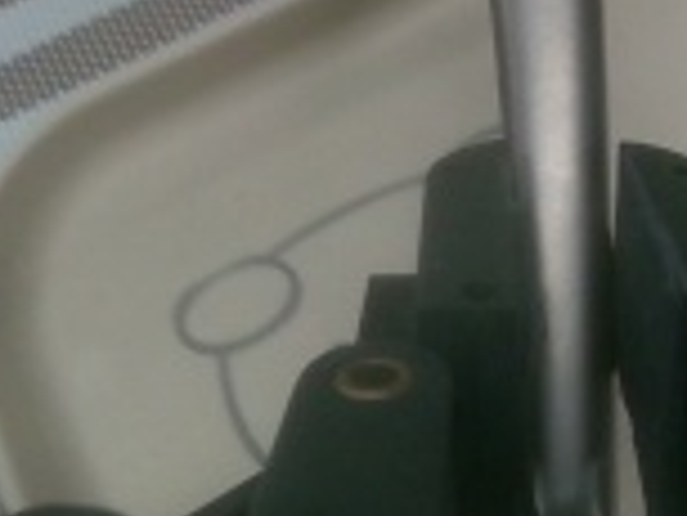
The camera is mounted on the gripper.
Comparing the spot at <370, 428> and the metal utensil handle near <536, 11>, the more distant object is the metal utensil handle near <536, 11>.
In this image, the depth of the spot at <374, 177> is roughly 17 cm.
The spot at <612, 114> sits 16 cm from the camera.
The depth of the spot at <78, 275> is 17 cm.
